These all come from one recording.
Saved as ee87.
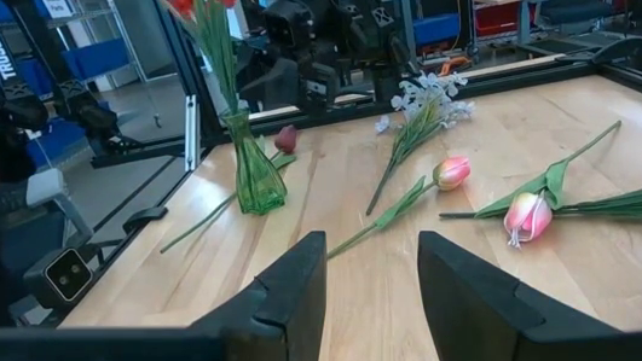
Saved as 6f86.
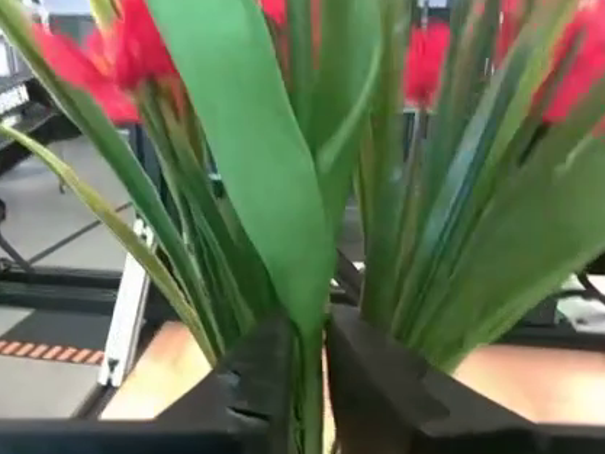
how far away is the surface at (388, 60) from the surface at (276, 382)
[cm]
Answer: 7.3
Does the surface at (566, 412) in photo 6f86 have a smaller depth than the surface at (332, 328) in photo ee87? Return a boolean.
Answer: false
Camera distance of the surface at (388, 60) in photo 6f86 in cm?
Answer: 10.4
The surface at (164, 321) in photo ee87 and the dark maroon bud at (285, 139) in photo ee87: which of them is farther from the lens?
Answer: dark maroon bud at (285, 139) in photo ee87
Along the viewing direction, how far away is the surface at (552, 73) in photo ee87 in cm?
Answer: 67.3
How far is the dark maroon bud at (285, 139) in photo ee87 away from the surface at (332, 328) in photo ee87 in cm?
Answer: 40.7
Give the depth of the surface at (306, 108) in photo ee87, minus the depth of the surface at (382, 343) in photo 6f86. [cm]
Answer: 42.3
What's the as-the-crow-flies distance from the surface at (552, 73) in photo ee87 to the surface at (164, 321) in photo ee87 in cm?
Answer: 71.4
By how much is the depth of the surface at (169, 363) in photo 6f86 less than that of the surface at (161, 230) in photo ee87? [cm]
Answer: 12.3
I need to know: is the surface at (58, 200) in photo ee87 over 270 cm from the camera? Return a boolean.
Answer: false
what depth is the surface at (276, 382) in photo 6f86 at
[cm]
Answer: 6.7
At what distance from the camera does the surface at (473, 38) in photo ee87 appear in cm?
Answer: 360.6
